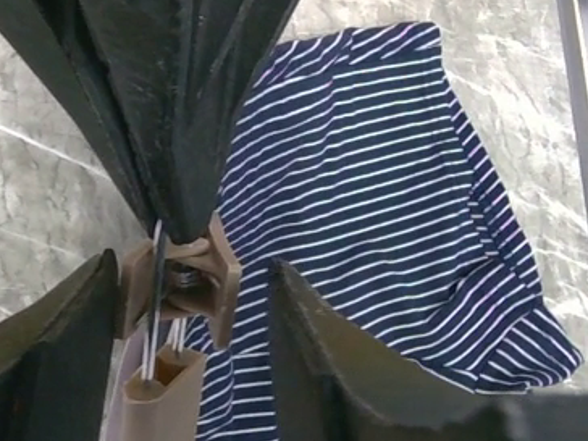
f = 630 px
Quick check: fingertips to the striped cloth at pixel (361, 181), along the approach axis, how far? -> About 12.5 centimeters along the axis.
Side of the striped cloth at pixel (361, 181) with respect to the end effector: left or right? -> That's right.
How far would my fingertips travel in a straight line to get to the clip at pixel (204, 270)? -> Estimated at 0.3 centimeters.
